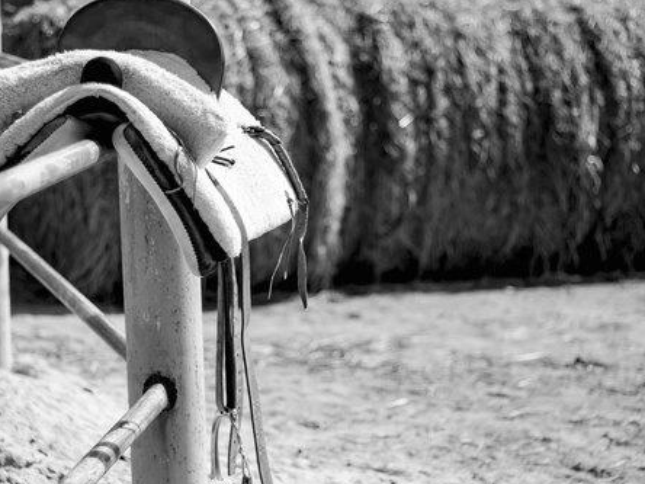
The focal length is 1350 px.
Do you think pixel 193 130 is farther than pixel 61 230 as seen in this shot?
No

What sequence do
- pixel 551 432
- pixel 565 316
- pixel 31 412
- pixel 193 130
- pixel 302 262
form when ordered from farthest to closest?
pixel 565 316 > pixel 551 432 > pixel 31 412 > pixel 302 262 > pixel 193 130

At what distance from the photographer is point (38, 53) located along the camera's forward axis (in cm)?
564

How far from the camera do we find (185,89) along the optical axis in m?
1.69

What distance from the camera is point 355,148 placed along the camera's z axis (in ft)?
19.7

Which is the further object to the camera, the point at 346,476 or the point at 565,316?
the point at 565,316

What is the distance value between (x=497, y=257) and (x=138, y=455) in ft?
15.4

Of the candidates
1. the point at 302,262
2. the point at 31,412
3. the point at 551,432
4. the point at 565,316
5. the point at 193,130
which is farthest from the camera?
the point at 565,316

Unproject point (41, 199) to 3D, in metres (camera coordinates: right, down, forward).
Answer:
(-1.21, -0.18, 5.81)

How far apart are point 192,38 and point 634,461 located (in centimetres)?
216

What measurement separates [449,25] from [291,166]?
420cm

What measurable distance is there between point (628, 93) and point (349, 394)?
2.75 meters

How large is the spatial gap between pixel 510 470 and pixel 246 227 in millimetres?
1895

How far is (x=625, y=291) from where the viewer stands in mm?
6200

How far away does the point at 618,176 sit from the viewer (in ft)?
21.2

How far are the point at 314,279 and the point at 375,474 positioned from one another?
2577 millimetres

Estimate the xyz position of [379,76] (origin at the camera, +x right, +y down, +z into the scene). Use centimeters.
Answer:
(26, -74, 604)

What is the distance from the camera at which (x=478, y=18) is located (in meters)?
6.31

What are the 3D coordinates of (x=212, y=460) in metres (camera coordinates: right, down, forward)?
(-0.17, 0.33, 2.04)

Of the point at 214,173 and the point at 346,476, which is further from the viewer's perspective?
the point at 346,476

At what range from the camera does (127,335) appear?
6.20 ft

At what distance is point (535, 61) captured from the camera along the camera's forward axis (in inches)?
250

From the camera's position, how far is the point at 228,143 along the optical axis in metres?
2.00
